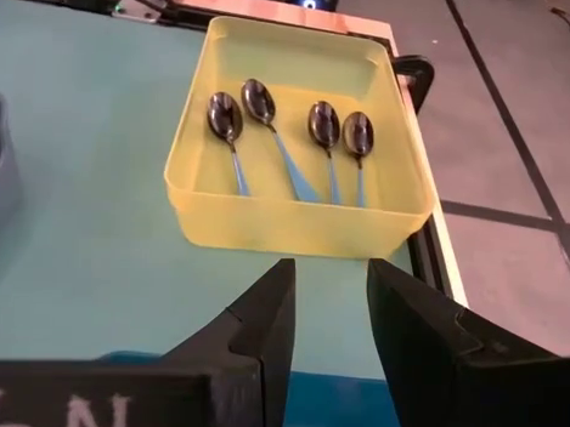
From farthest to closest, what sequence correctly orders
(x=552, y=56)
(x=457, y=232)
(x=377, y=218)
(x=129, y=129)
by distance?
(x=552, y=56)
(x=457, y=232)
(x=129, y=129)
(x=377, y=218)

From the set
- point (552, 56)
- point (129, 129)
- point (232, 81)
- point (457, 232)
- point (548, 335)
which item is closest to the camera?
point (129, 129)

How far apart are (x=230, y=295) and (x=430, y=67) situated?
1.277ft

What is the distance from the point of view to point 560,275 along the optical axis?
4.669ft

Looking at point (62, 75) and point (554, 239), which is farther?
point (554, 239)

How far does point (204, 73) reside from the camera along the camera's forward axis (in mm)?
374

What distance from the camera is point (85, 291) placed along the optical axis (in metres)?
0.267

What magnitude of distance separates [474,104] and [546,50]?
4.118 feet

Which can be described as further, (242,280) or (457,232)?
(457,232)

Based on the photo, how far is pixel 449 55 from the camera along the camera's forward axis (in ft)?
8.244

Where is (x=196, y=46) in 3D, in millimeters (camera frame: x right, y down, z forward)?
(-109, -206, 488)

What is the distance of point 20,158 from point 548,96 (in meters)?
2.817

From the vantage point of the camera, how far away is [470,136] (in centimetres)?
193.6

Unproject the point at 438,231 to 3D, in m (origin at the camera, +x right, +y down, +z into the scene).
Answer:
(0.128, 0.015, 0.325)

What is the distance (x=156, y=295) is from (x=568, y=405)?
0.263 m

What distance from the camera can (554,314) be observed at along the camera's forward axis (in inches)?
51.41

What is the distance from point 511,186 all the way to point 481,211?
0.268 meters

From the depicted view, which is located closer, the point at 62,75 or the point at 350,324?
the point at 350,324

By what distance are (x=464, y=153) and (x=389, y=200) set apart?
170.6cm

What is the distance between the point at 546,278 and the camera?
4.608ft

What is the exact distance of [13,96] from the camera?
382mm

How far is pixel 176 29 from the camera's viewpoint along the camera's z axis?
51.0 cm

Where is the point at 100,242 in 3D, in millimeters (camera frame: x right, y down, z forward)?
(-135, 21, 293)
